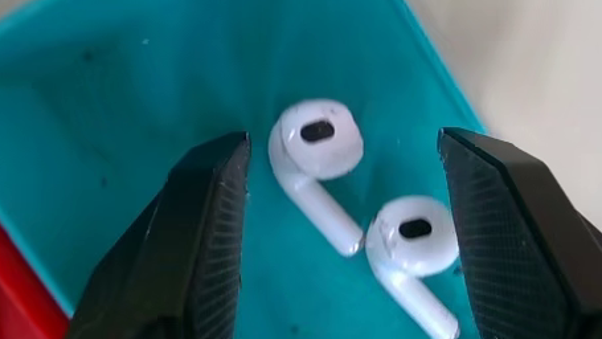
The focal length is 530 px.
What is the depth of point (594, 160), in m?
0.13
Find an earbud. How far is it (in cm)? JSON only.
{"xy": [410, 242], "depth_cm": 10.3}
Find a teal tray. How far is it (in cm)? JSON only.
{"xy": [254, 4], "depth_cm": 11.1}
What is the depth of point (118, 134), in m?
0.10
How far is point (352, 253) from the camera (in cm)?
11.0
